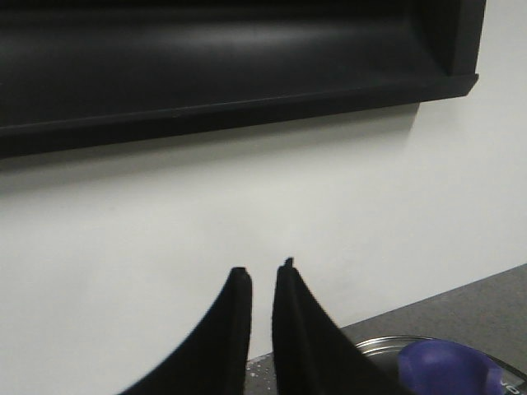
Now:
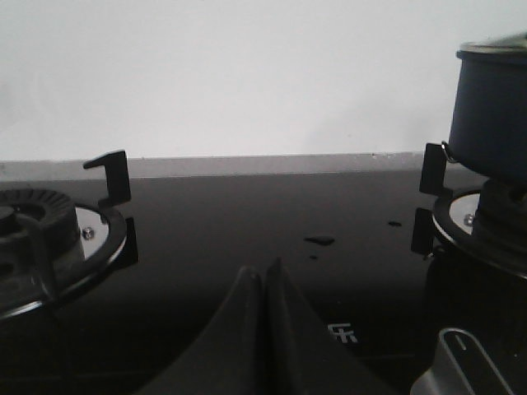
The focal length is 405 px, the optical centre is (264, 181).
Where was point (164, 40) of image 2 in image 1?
out of view
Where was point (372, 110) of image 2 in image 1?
hidden
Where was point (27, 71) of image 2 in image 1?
out of view
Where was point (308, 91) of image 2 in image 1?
[142, 328]
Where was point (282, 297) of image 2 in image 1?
on the gripper
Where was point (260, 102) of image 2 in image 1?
[79, 357]
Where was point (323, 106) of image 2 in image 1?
[164, 337]
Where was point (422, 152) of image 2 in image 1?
hidden
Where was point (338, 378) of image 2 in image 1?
on the gripper
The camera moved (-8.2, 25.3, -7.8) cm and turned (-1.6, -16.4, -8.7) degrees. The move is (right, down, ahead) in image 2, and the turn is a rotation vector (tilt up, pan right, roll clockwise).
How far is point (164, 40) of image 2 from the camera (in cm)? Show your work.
In image 1: out of view, so can't triangulate
Depth ≈ 50.8 cm
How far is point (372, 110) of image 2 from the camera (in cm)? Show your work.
In image 1: hidden, so can't triangulate
Depth ≈ 55.8 cm
